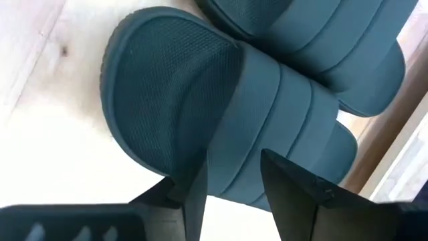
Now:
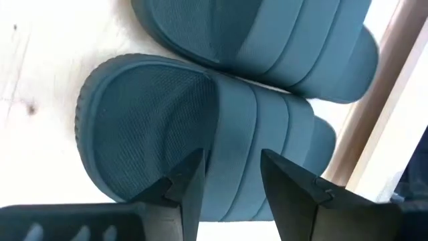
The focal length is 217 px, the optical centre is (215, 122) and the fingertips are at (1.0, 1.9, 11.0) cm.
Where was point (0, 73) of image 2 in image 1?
[43, 9]
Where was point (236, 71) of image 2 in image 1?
[266, 48]
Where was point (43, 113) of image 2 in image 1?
[75, 56]
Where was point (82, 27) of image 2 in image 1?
out of view
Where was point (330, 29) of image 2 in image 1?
[370, 24]
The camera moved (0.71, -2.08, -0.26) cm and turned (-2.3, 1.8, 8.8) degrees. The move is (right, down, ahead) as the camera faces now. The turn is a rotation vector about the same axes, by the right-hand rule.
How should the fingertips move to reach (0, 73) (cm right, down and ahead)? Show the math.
In image 1: (43, 9)
Lens distortion: small
Corrected for the turn = (43, 9) rotated by (2.3, -1.8, -8.8) degrees = (11, 24)
Disparity in y = 24 - 73 = -49 px
Pixels from centre = 24 - 122 = -98 px
Depth = (focal length * move down - pixels from centre * move ahead) / disparity = (217 * (-2.08) - (-98) * (-0.26)) / (-49) = (-451.36 - 25.48) / (-49) = -476.84 / (-49) = 9.7 cm
Right of the camera = (x - centre x) * depth / focal length = (0 - 215) * 9.7 / 217 = -9.6 cm
Down from the camera = (y - centre y) * depth / focal length = (73 - 122) * 9.7 / 217 = -2.2 cm
From the fingertips = (right, down, depth) - fingertips = (-9.6, -2.2, 9.7) - (1.0, 1.9, 11.0) = (-10.6, -4.1, -1.3) cm
Between the fingers? no
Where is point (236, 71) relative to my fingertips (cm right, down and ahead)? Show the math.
In image 1: (266, 48)
Lens distortion: small
Corrected for the turn = (266, 48) rotated by (2.3, -1.8, -8.8) degrees = (247, 32)
Disparity in y = 32 - 71 = -39 px
Pixels from centre = 32 - 122 = -90 px
Depth = (focal length * move down - pixels from centre * move ahead) / disparity = (217 * (-2.08) - (-90) * (-0.26)) / (-39) = (-451.36 - 23.4) / (-39) = -474.76 / (-39) = 12.2 cm
Right of the camera = (x - centre x) * depth / focal length = (236 - 215) * 12.2 / 217 = 1.2 cm
Down from the camera = (y - centre y) * depth / focal length = (71 - 122) * 12.2 / 217 = -2.9 cm
From the fingertips = (right, down, depth) - fingertips = (1.2, -2.9, 12.2) - (1.0, 1.9, 11.0) = (0.2, -4.8, 1.2) cm
Between the fingers? no
